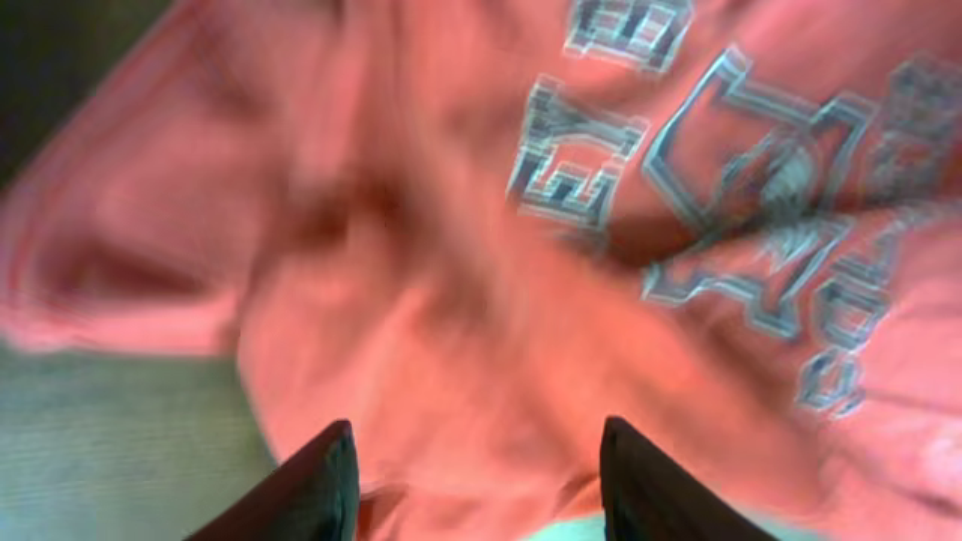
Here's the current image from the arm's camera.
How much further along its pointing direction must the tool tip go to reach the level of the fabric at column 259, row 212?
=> 7.2 centimetres ahead.
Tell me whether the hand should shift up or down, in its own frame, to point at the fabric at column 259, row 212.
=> It's up.
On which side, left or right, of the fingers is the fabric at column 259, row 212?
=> Left, I think.
